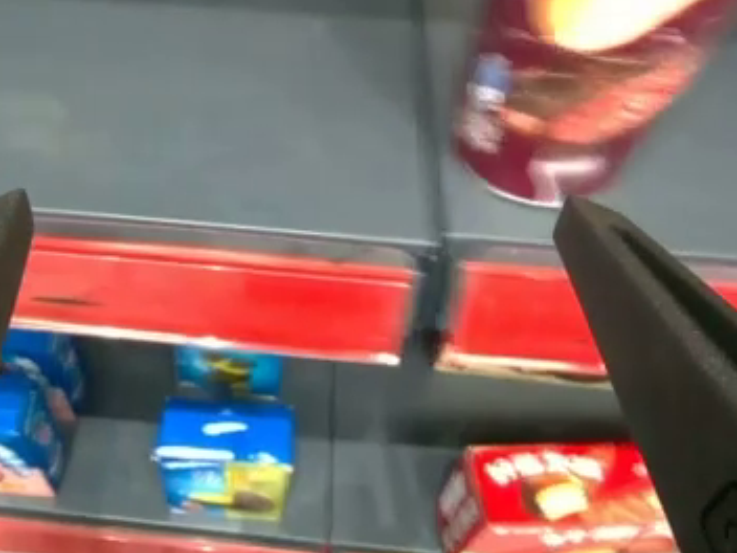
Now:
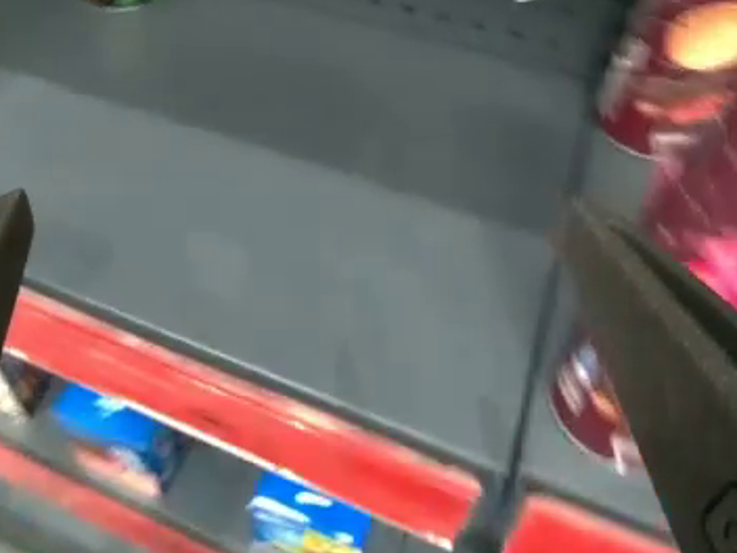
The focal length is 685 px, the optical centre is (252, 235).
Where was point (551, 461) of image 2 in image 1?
[481, 220]
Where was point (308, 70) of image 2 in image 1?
out of view
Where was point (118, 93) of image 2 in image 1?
out of view
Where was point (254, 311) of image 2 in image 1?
[88, 159]
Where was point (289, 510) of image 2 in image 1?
[202, 449]
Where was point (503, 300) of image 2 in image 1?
[376, 83]
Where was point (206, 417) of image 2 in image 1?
[58, 301]
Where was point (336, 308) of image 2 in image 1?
[189, 134]
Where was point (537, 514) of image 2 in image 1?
[481, 279]
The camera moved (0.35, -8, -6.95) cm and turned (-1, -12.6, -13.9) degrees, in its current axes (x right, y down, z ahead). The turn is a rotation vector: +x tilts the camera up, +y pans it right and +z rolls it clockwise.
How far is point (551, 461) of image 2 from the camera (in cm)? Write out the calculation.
Same point in image 1: (481, 220)
Lens distortion: small
With the camera's turn undone = (481, 220) rotated by (1, 12.6, 13.9) degrees = (661, 287)
Parallax in y = 287 − 461 = -174 px
Pixels from centre = 287 − 235 = 52 px
Depth = (focal length × move down − pixels from centre × move ahead) / parallax = (685 × (-8) − 52 × (-6.95)) / (-174) = (-5480 − (-361.4)) / (-174) = -5118.6 / (-174) = 29.4 cm
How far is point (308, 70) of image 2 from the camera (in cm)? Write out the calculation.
Same point in image 1: out of view, so can't triangulate
Depth by eye ≈ 44.9 cm
